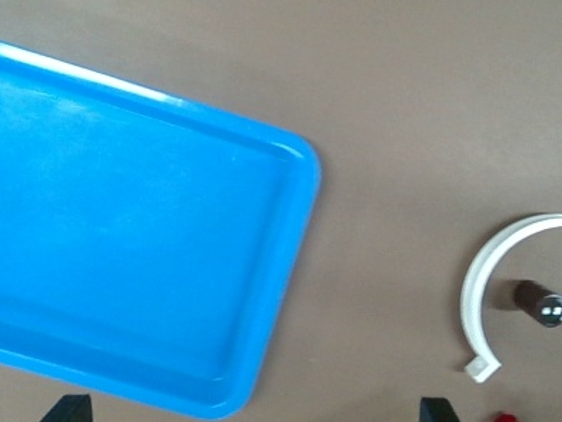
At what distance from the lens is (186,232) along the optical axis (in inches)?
19.45

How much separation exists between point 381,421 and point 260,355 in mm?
145

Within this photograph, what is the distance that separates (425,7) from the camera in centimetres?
47.1

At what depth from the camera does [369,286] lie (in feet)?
1.664

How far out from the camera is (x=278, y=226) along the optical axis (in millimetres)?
479

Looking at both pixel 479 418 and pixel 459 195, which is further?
pixel 479 418

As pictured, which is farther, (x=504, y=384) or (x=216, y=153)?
(x=504, y=384)

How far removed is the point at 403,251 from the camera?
50.3cm

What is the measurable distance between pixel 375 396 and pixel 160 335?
21.1 cm

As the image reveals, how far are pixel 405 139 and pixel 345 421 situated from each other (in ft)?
0.893

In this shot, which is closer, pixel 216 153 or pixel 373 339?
pixel 216 153

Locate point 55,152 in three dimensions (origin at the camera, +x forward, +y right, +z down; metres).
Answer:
(0.481, -0.195, -0.050)

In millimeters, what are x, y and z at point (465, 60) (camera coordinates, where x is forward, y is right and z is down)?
(479, 160, -130)

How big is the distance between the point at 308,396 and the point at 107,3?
0.393 metres

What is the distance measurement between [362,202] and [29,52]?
30.2cm

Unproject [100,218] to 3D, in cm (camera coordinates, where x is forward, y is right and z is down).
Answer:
(49.1, -15.9, 0.6)

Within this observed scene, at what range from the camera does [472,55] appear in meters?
0.478

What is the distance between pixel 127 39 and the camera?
47.0 cm

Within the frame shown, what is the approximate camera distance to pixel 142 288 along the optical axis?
1.644 feet

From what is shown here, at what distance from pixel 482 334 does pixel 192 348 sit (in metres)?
0.264

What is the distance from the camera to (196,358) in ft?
1.680
